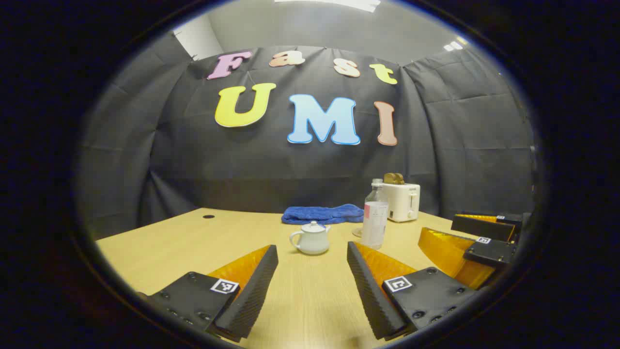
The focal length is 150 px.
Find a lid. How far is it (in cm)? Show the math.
Position in the image: (313, 227)
Endpoints: (301, 226), (325, 226)
Size in the image = 325 - 301 = 24 px
Physical size ≈ 5.9 cm
Depth = focal length × physical size / size in the image = 150 × 5.9 / 24 = 36.9 cm
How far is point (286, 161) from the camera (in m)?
0.747
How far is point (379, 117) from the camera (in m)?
0.781
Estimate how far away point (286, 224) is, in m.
0.590
